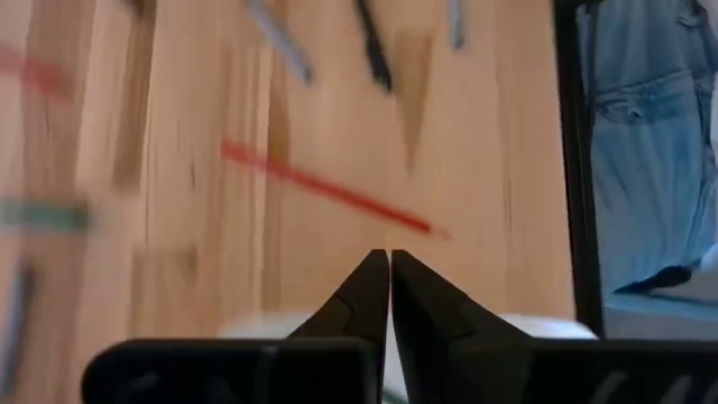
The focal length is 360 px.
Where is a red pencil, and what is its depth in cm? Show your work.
Location: (236, 152)
Endpoints: (222, 147), (447, 232)
Size in pixels = √((447 - 222)² + (232 - 147)²) = 241 px
Real size ≈ 18.2 cm
Depth = focal length · real size / size in pixels = 360 · 18.2 / 241 = 27.2 cm
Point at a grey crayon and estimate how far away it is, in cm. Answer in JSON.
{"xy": [281, 38], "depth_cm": 29.1}
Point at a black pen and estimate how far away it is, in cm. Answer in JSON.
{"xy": [375, 51], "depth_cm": 29.8}
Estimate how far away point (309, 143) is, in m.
0.279
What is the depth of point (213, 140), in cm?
27.2
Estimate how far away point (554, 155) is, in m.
0.299
